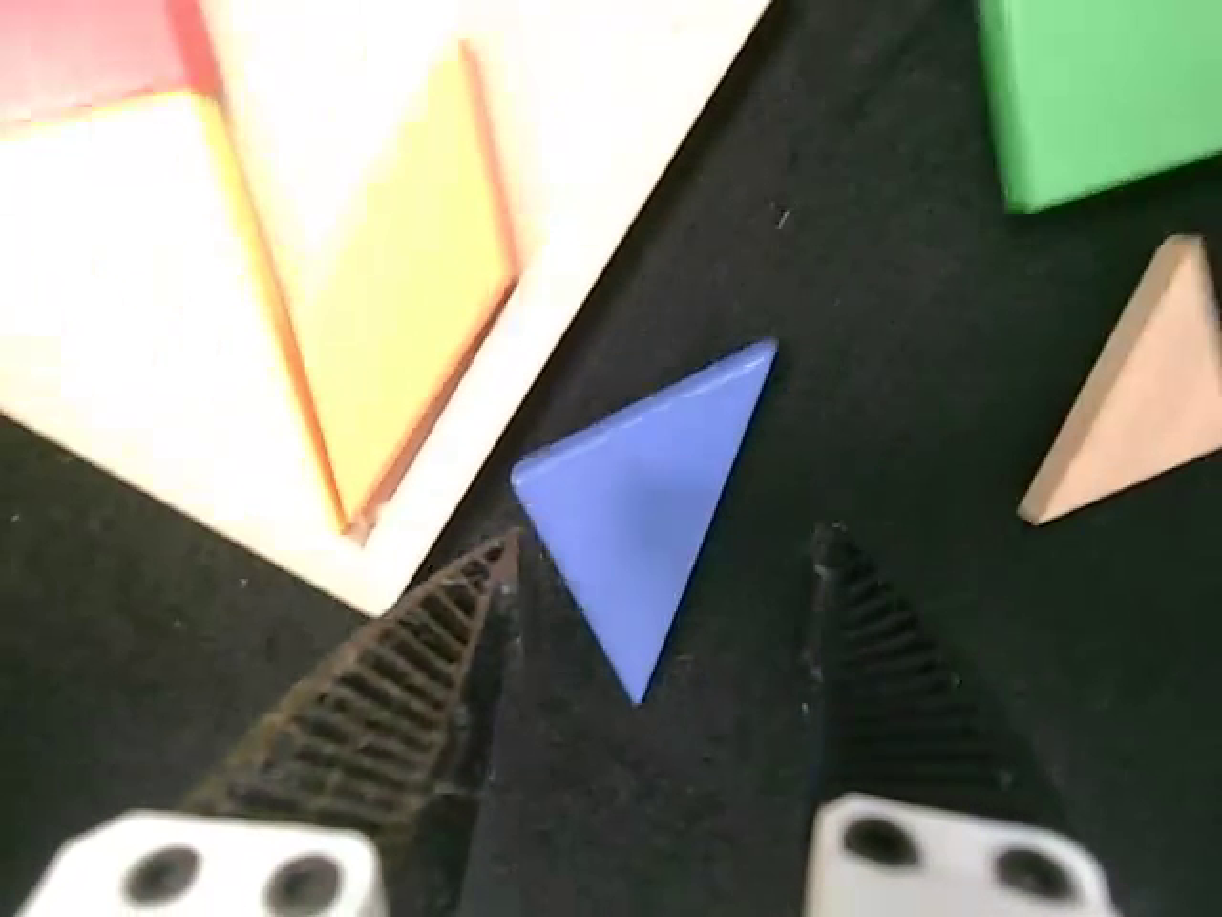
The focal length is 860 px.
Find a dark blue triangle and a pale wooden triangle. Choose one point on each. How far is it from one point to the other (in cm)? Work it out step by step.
Dark blue triangle: pixel (621, 495), depth ≈ 14.6 cm
Pale wooden triangle: pixel (1142, 419), depth ≈ 14.6 cm
Difference across the image ≈ 8.8 cm
Depth difference = 14.6 − 14.6 = 0.0 cm
Distance = √(difference across the image² + depth difference²) = √(8.8² + 0.0²) = 8.8 cm
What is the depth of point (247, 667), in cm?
16.2
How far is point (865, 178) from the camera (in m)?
0.140
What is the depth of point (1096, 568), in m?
0.161
